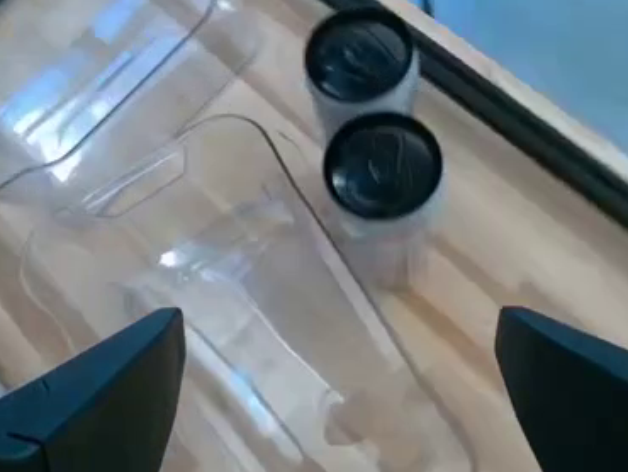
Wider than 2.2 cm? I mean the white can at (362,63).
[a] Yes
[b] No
[a] Yes
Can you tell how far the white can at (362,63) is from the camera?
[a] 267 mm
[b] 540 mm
[a] 267 mm
